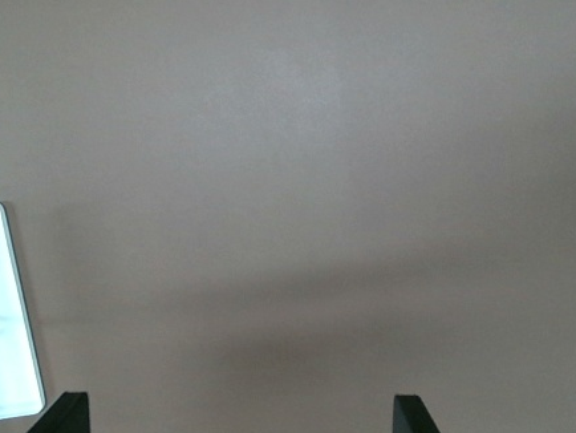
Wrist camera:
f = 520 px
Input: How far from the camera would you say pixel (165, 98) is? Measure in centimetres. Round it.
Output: 53
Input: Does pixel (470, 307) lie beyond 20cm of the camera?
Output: yes
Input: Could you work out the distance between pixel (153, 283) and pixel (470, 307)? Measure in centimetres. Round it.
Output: 34
